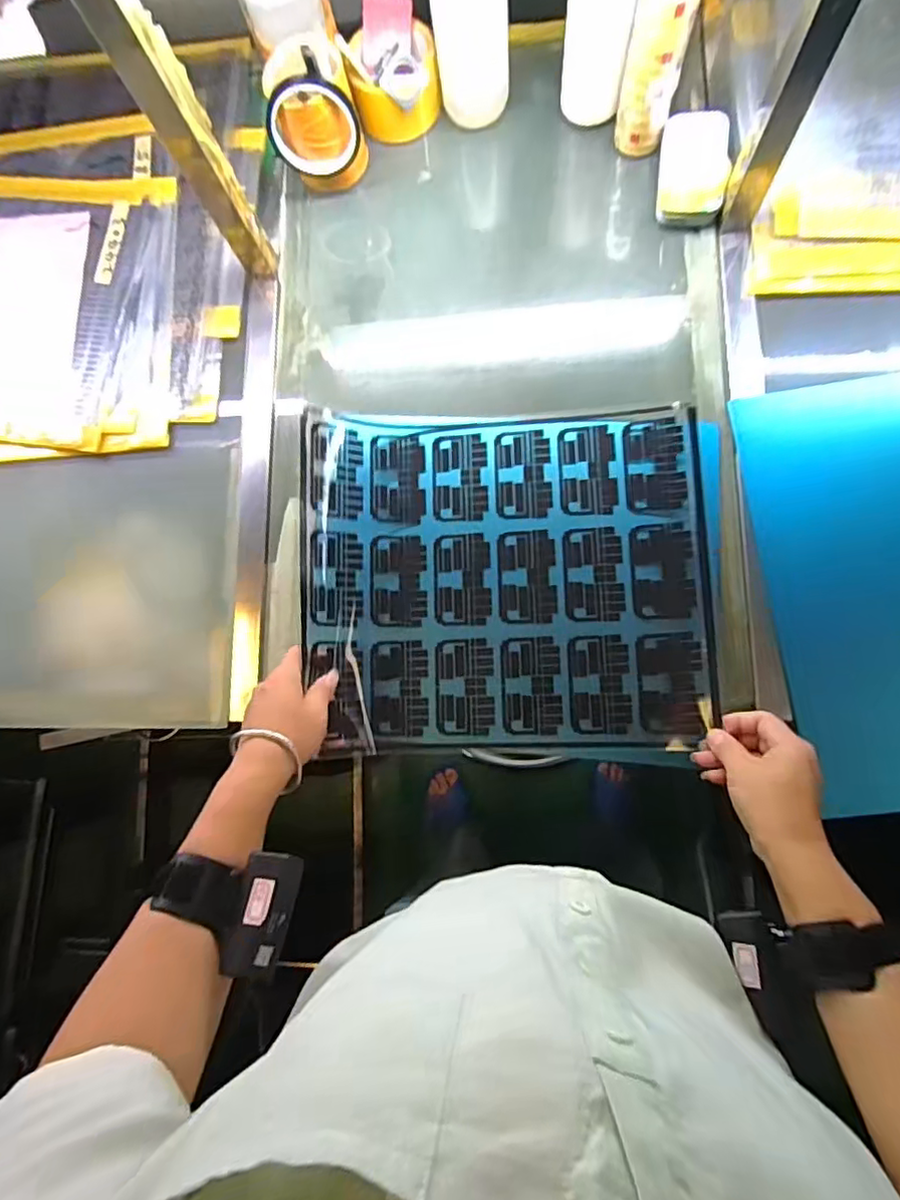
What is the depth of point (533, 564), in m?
0.518
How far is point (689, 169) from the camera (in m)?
0.576
